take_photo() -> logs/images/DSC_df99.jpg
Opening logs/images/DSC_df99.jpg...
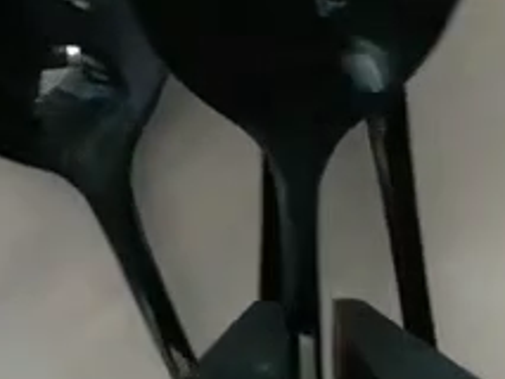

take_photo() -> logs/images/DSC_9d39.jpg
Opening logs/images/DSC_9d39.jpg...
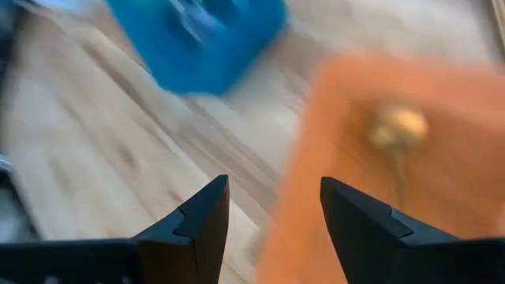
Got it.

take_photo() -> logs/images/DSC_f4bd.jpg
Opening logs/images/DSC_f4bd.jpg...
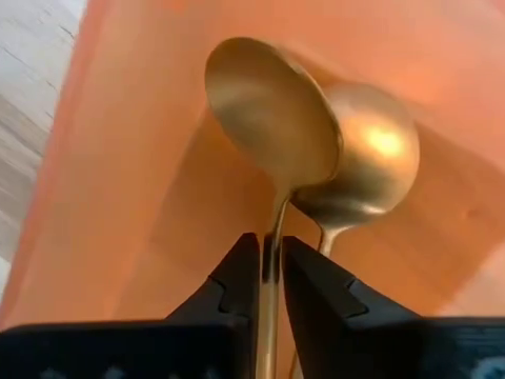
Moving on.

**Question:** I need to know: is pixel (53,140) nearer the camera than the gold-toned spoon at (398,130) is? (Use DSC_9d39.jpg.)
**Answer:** no

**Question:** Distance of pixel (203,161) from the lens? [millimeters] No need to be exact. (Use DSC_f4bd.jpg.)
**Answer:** Looking through the camera, pixel (203,161) is about 109 mm away.

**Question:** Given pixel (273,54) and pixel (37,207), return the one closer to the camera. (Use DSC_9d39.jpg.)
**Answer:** Of pixel (273,54) and pixel (37,207), the camera is closer to pixel (273,54).

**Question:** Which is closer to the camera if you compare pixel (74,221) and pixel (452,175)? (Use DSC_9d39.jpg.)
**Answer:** Of pixel (74,221) and pixel (452,175), the lower depth value goes to pixel (452,175).

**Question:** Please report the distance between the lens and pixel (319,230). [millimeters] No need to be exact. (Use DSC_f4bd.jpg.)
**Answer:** Pixel (319,230) appears at a camera distance of 114 mm.

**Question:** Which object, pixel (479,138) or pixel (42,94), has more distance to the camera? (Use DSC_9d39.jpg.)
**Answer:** Given pixel (479,138) and pixel (42,94), the farther one from the lens is pixel (42,94).

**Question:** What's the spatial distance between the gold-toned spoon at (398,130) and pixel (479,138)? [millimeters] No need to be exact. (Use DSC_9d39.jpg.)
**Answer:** Measured in 3D, the distance from the gold-toned spoon at (398,130) to pixel (479,138) is 46 mm.

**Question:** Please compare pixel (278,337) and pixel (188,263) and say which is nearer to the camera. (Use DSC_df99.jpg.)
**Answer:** Measured from the camera, the closer of pixel (278,337) and pixel (188,263) is pixel (278,337).

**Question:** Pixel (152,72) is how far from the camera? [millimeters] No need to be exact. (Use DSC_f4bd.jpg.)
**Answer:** Pixel (152,72) lies at roughly 100 mm from the camera.

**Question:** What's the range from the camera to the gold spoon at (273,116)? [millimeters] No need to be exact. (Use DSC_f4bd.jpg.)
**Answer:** The gold spoon at (273,116) lies at roughly 92 mm from the camera.

